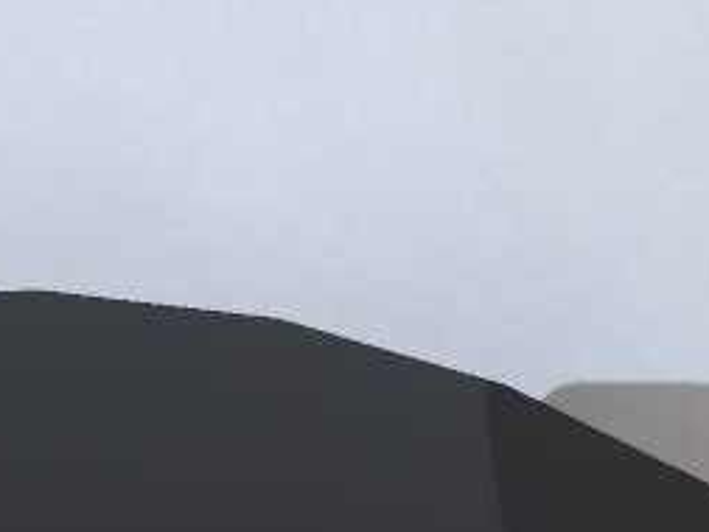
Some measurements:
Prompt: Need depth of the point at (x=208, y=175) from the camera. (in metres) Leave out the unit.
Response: 0.107

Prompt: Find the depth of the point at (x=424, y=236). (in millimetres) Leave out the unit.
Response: 107

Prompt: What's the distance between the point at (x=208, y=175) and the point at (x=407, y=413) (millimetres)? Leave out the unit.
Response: 31

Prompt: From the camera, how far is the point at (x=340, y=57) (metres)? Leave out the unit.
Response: 0.104

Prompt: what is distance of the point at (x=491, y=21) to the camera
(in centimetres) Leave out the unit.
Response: 10.2

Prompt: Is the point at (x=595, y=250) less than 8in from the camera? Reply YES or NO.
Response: YES.

